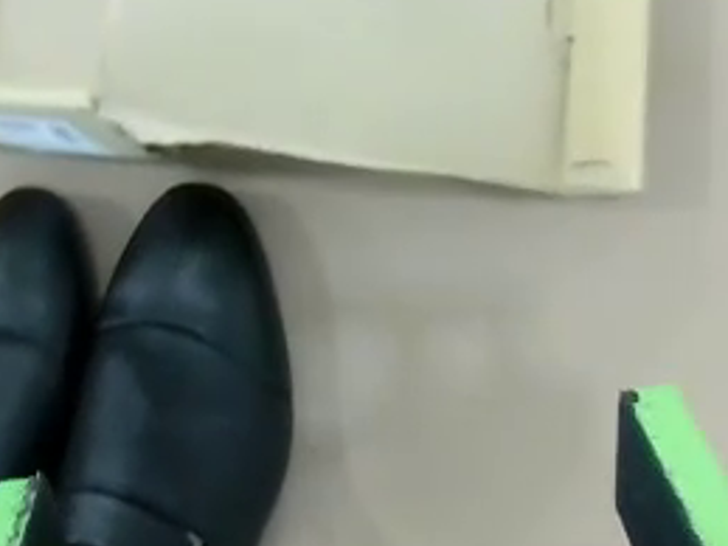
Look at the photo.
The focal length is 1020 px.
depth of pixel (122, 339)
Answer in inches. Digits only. 16.5
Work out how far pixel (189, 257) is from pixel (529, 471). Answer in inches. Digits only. 7.0
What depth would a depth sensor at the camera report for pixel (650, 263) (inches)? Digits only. 17.7
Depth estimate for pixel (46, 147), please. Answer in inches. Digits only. 17.4
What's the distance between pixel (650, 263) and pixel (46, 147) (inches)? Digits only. 10.9
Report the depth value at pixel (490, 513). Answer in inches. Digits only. 17.6
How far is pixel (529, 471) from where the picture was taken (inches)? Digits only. 17.6
